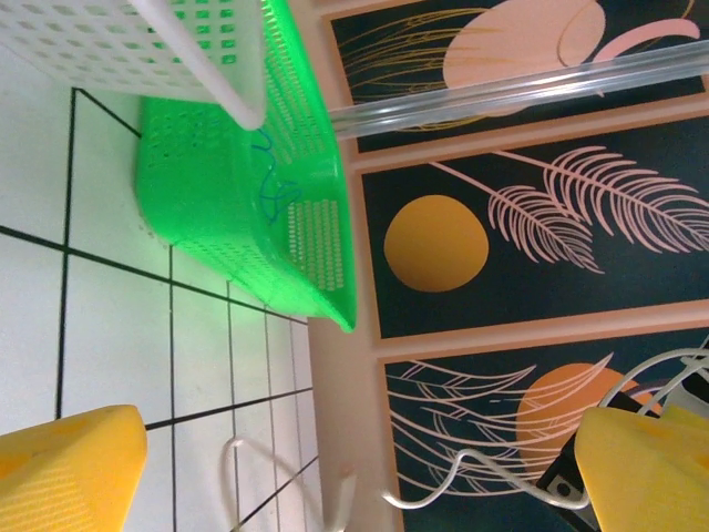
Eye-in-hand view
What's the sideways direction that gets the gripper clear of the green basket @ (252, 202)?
Right.
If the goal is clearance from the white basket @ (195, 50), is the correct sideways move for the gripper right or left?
Right.
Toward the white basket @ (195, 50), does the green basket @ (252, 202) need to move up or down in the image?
Up.
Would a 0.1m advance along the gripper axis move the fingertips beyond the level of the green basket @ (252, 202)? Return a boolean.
False
